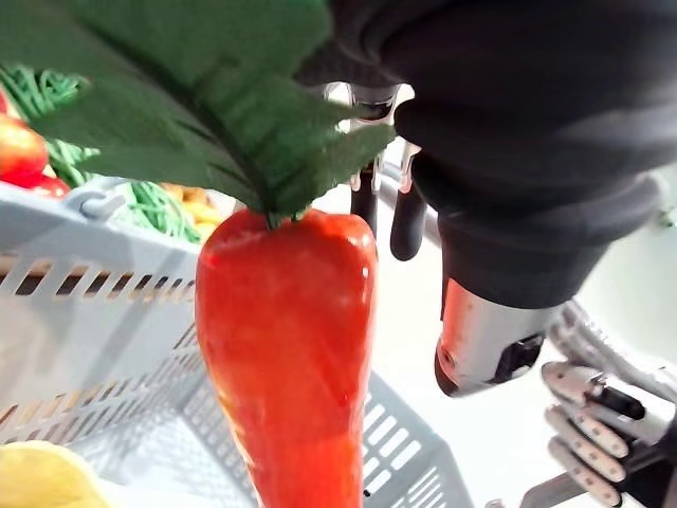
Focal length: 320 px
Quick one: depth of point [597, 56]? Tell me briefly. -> It's about 5.9 cm away.
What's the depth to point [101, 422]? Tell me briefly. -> Its depth is about 25.9 cm.
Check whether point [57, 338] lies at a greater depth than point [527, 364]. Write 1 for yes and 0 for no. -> 1
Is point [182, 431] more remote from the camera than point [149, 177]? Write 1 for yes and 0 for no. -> 1
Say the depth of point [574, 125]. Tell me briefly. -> Somewhere near 6.9 cm.
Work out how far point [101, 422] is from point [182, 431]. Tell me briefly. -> My estimate is 9.5 cm.
